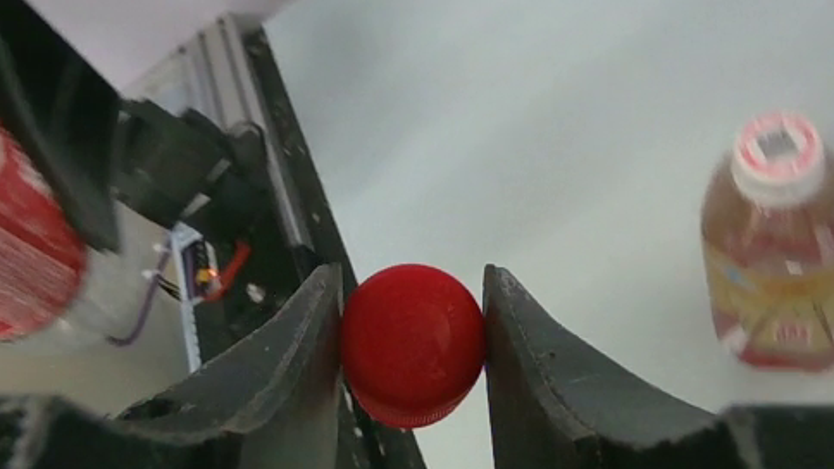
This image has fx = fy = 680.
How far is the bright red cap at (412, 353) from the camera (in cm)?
13.3
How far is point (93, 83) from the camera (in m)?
0.24
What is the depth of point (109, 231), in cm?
19.9
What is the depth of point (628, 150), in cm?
47.4
